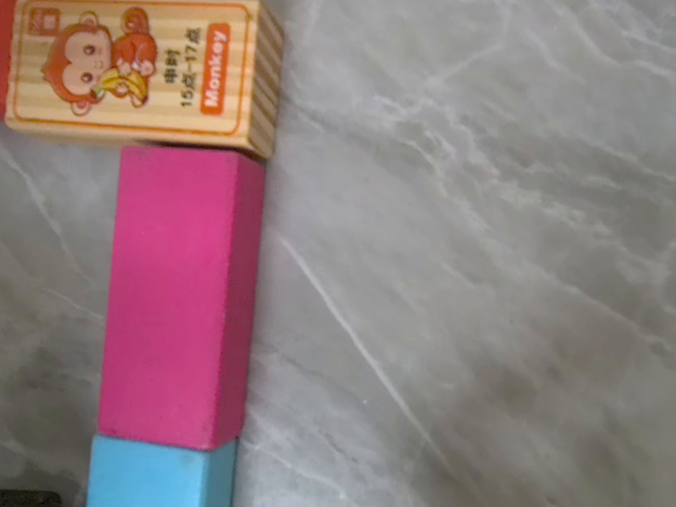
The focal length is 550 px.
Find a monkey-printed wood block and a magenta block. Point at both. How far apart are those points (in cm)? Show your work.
Monkey-printed wood block: pixel (124, 69), depth: about 12.2 cm
Magenta block: pixel (188, 193), depth: about 11.9 cm
Gap in the image plane: about 3.1 cm
Depth gap = 12.2 - 11.9 = 0.3 cm
Distance = sqrt(gap in the image plane^2 + depth gap^2) = sqrt(3.1^2 + 0.3^2) = 3.1 cm
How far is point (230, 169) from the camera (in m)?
0.118
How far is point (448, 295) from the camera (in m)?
0.124
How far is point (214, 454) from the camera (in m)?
0.121
